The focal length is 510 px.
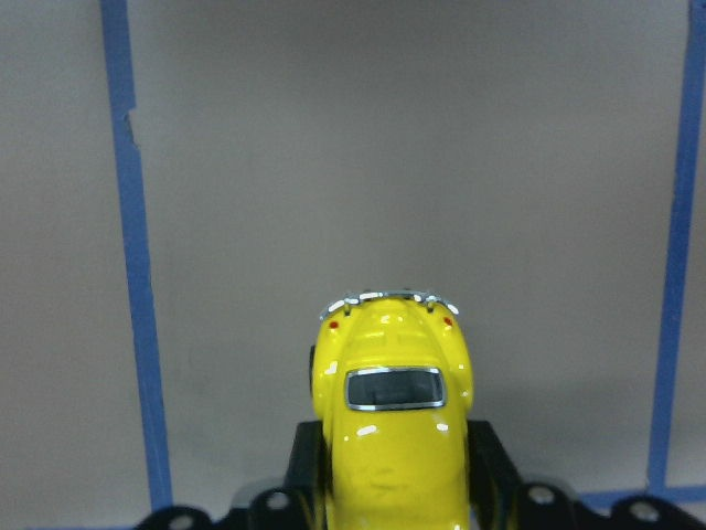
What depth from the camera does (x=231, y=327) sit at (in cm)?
22.1

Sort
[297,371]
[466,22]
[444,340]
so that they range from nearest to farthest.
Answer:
[444,340], [466,22], [297,371]

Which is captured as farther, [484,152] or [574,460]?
[574,460]

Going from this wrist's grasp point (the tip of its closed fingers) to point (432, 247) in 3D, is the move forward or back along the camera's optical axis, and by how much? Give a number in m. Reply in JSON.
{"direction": "forward", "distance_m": 0.061}

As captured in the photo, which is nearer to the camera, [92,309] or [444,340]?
[444,340]

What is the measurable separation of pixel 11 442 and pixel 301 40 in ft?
0.70

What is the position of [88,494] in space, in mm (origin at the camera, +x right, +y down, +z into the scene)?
(-122, 105, 229)

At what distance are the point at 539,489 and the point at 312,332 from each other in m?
0.13

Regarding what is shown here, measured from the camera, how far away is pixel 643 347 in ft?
0.77

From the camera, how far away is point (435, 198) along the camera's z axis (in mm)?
217

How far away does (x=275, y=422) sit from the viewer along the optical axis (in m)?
0.23

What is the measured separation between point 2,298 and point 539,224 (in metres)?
0.23

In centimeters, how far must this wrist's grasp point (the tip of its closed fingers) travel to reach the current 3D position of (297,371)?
7.8

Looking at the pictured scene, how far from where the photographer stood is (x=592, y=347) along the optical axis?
23.4 cm

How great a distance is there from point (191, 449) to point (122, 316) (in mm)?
67

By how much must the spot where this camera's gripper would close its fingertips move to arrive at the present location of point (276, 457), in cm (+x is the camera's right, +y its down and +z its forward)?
(-4.9, 2.9, 7.3)

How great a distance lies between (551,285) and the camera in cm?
22.7

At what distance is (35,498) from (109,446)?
0.04 m

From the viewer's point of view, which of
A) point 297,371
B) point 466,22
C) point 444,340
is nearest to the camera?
point 444,340

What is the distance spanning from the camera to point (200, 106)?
20.4 centimetres

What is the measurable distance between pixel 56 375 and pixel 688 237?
0.28 m

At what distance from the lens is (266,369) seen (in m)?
0.23

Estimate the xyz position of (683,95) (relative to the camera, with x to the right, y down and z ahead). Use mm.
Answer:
(139, -71, 217)

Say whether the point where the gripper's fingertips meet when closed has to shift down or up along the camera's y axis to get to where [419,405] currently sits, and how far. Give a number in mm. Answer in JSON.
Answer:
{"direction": "up", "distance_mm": 22}

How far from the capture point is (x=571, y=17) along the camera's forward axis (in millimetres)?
208

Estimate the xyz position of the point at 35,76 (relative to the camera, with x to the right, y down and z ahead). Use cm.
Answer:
(-12.7, -7.2, 19.8)
